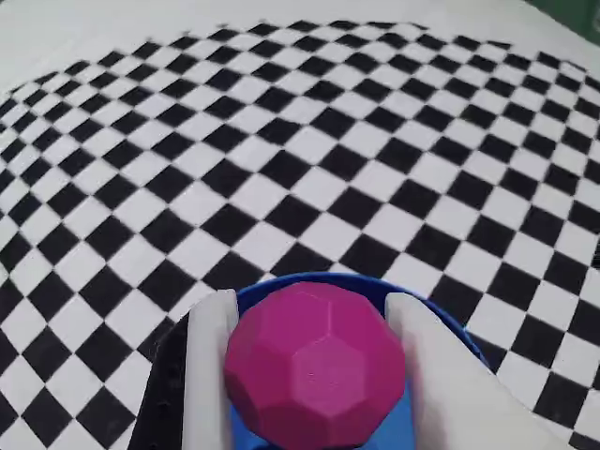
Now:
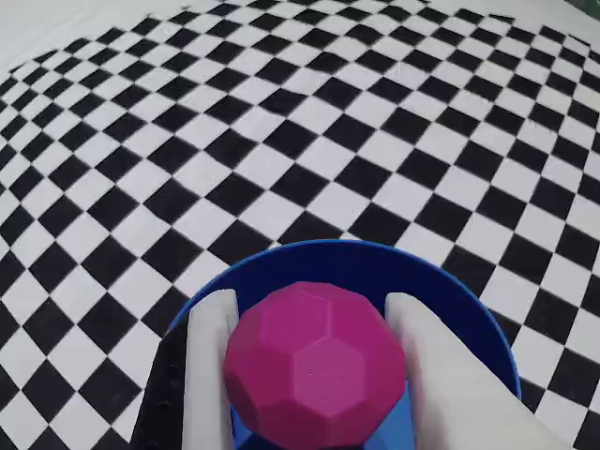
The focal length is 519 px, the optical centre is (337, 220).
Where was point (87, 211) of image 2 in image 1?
[85, 239]
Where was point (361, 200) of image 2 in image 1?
[352, 230]
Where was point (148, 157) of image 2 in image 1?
[145, 186]
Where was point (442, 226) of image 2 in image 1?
[431, 256]
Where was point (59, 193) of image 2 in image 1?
[57, 220]
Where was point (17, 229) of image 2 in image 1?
[15, 255]
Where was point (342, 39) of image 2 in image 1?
[340, 67]
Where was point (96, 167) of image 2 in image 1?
[93, 195]
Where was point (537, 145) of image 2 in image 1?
[528, 173]
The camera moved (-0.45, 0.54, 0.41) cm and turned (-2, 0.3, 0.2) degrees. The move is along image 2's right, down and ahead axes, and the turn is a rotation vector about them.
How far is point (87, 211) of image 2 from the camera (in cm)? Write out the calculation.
Same point in image 1: (85, 239)
Lens distortion: too large to triangulate
Depth ≈ 20.9 cm
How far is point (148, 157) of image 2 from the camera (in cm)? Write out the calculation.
Same point in image 1: (145, 186)
Lens distortion: too large to triangulate
Depth ≈ 23.1 cm
